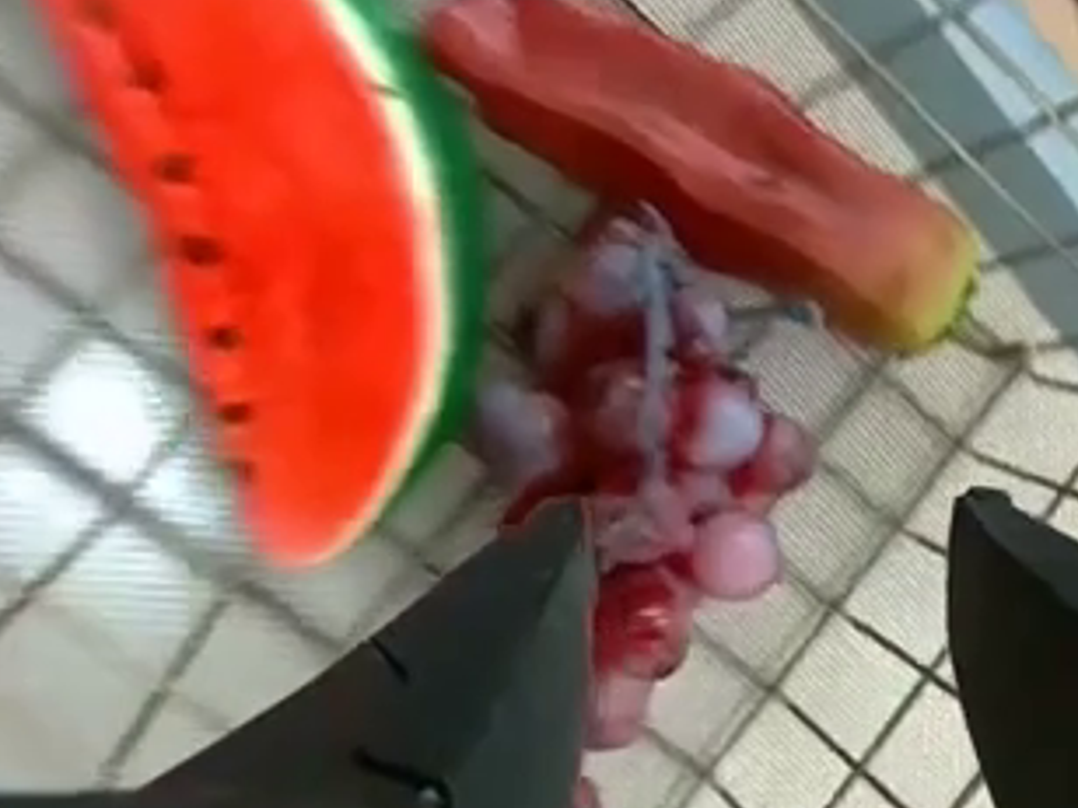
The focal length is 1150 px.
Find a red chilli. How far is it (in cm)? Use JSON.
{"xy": [694, 159], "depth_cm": 23.4}
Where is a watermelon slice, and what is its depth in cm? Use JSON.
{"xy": [239, 232], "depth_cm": 22.3}
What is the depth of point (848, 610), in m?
0.303
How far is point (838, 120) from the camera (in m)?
0.273
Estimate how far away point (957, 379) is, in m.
0.302
